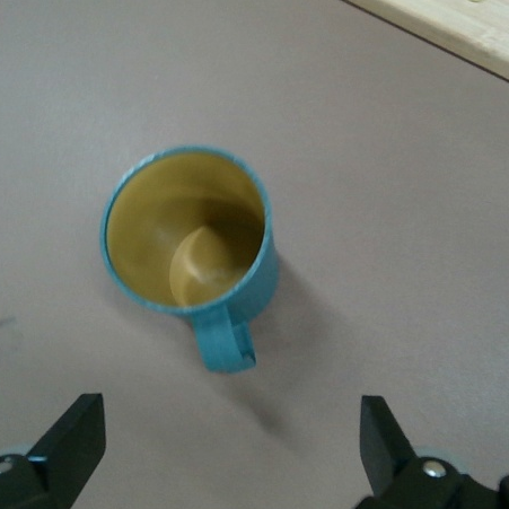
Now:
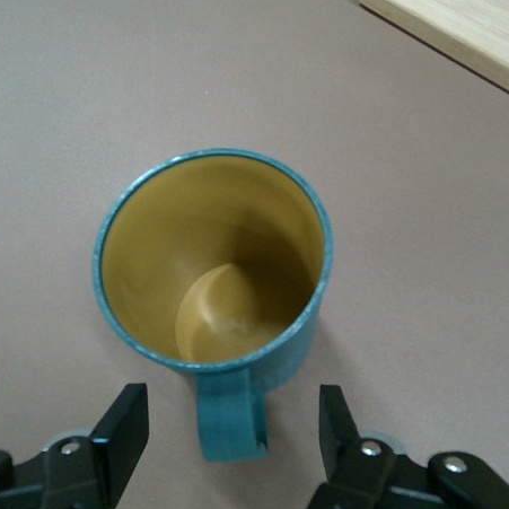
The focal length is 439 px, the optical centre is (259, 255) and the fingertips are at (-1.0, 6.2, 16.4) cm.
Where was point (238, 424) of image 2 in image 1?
[226, 345]
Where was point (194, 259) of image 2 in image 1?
[174, 229]
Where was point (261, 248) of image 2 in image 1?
[223, 211]
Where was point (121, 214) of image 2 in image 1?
[113, 211]
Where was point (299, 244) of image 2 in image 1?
[249, 203]
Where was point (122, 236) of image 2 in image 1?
[117, 226]
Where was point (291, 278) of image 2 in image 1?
[254, 229]
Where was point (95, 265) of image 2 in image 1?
[103, 252]
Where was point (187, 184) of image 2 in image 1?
[157, 178]
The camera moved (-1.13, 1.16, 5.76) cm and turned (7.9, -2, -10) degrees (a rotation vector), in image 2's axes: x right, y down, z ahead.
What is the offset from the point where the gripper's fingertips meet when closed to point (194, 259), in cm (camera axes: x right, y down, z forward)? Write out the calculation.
Same point in image 1: (174, 229)
Lens distortion: small
Without the rotation = (174, 229) rotated by (-7.9, 2, 10) degrees = (190, 276)
Disparity in y = 276 − 259 = 17 px
Pixels from centre = 276 − 255 = 21 px
Depth = (focal length × move down − pixels from centre × move ahead) / disparity = (439 × 1.16 − 21 × 5.76) / 17 = (509.24 − 120.96) / 17 = 388.28 / 17 = 22.8 cm
Right of the camera = (x − centre x) × depth / focal length = (194 − 259) × 22.8 / 439 = -3.4 cm
Down from the camera = (y − centre y) × depth / focal length = (259 − 255) × 22.8 / 439 = 0.2 cm
From the fingertips = (right, down, depth) − fingertips = (-3.4, 0.2, 22.8) − (-1.0, 6.2, 16.4) = (-2.4, -6.0, 6.4) cm
Is that point where the fingertips would close? no
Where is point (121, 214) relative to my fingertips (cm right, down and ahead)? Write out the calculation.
Same point in image 1: (113, 211)
Lens distortion: small
Without the rotation = (113, 211) rotated by (-7.9, 2, 10) degrees = (135, 249)
Disparity in y = 249 − 214 = 35 px
Pixels from centre = 249 − 255 = -6 px
Depth = (focal length × move down − pixels from centre × move ahead) / disparity = (439 × 1.16 − (-6) × 5.76) / 35 = (509.24 − (-34.56)) / 35 = 543.8 / 35 = 15.5 cm
Right of the camera = (x − centre x) × depth / focal length = (121 − 259) × 15.5 / 439 = -4.9 cm
Down from the camera = (y − centre y) × depth / focal length = (214 − 255) × 15.5 / 439 = -1.4 cm
From the fingertips = (right, down, depth) − fingertips = (-4.9, -1.4, 15.5) − (-1.0, 6.2, 16.4) = (-3.9, -7.6, -0.9) cm
Is that point where the fingertips would close? no
